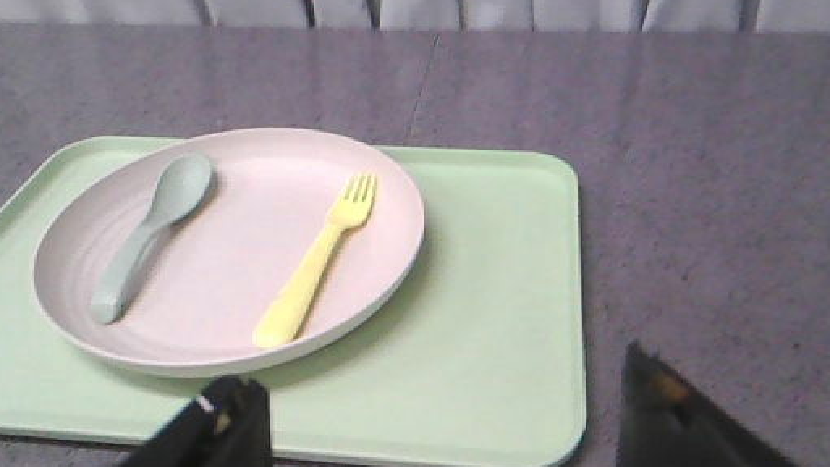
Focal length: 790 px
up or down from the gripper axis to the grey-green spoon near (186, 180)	down
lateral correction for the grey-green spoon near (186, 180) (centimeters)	left: 16
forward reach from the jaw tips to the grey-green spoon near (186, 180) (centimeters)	41
